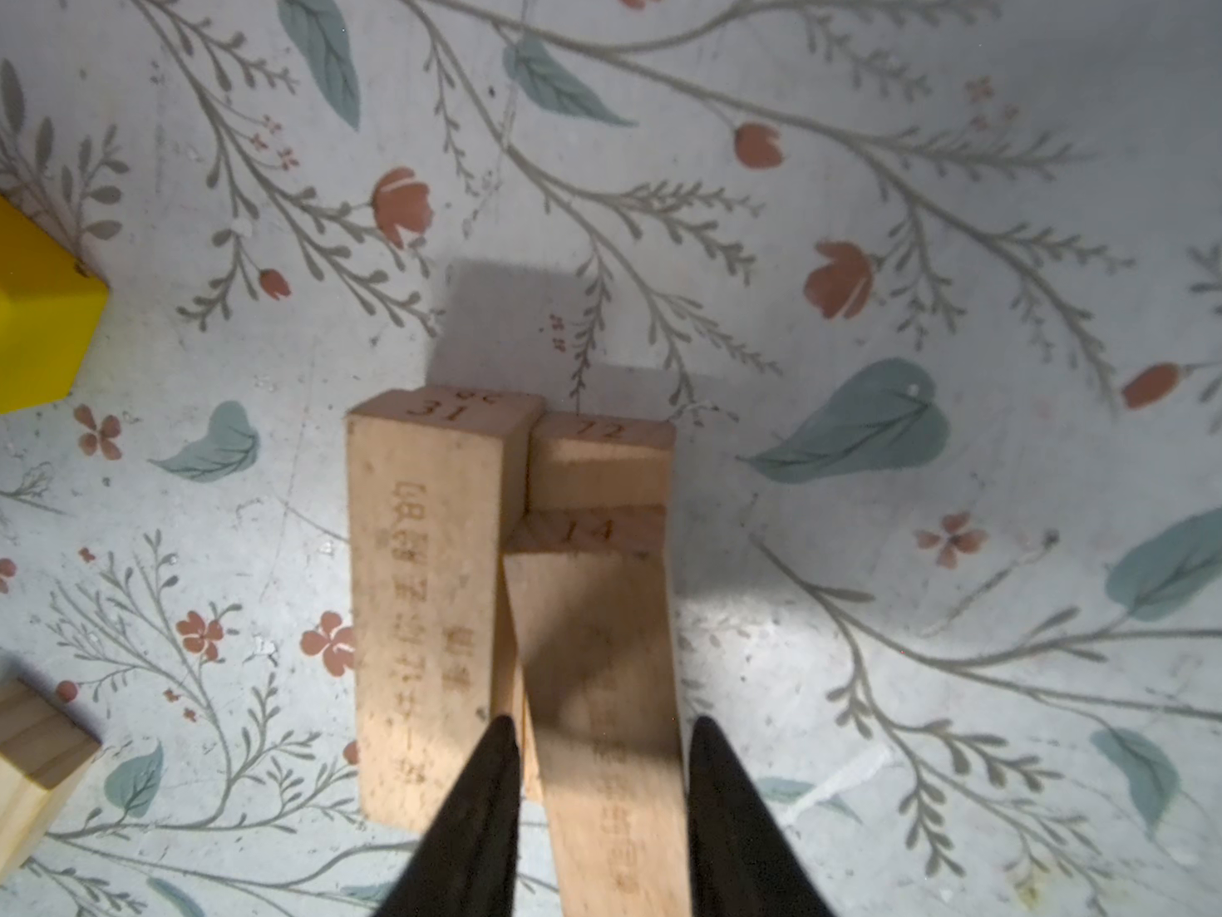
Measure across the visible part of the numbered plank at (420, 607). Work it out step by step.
True size ≈ 2.5 cm
Edges: (353, 602), (508, 615)
Size in the image = √((508 − 353)² + (615 − 602)²) = 156 px
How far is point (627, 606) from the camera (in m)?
0.08
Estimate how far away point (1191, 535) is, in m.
0.10
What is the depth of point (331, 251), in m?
0.10
